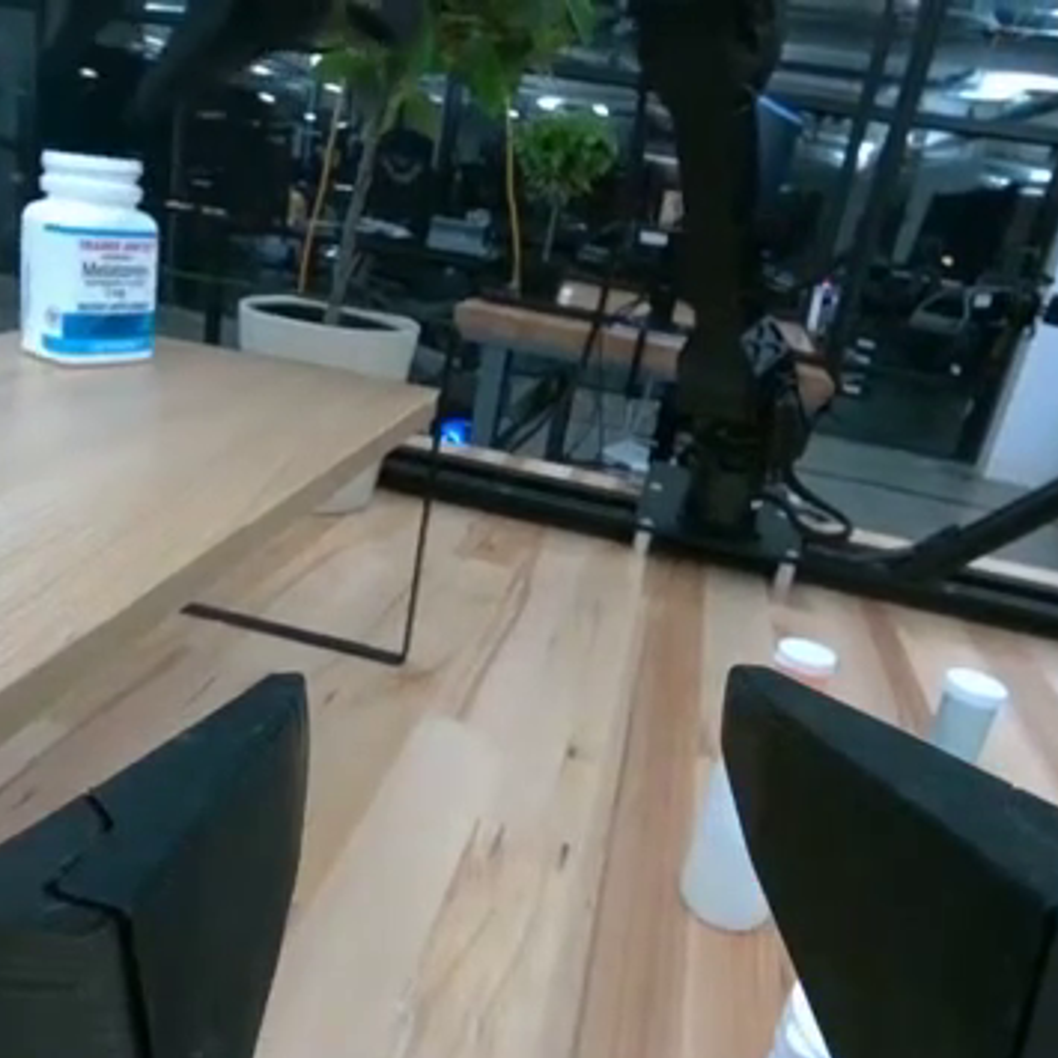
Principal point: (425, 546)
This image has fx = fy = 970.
Query: If the camera's axes are x right, y down, z forward, what are the coordinates of the small white bottle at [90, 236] relative to the camera, in inches?
Result: (-5.3, -5.0, 15.3)
